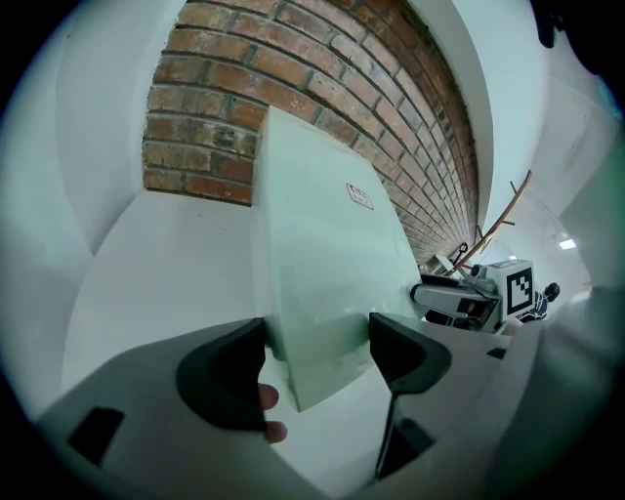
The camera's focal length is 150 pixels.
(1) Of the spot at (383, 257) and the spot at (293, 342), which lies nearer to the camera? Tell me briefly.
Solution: Looks like the spot at (293, 342).
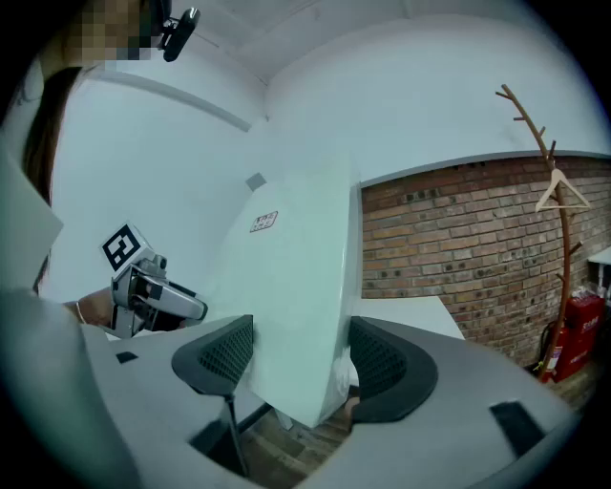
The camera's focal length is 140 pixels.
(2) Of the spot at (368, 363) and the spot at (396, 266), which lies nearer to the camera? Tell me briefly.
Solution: Looks like the spot at (368, 363).
